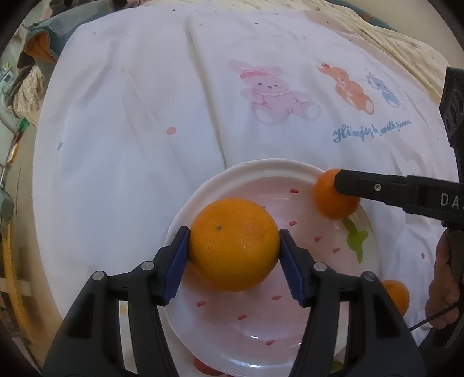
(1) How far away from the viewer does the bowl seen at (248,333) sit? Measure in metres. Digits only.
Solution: 0.113
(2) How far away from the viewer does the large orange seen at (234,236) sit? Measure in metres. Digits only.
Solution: 0.095
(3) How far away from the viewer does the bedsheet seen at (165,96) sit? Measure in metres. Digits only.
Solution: 0.194
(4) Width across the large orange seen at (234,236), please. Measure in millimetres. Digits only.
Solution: 53
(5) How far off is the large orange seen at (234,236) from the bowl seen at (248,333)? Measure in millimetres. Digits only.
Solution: 99
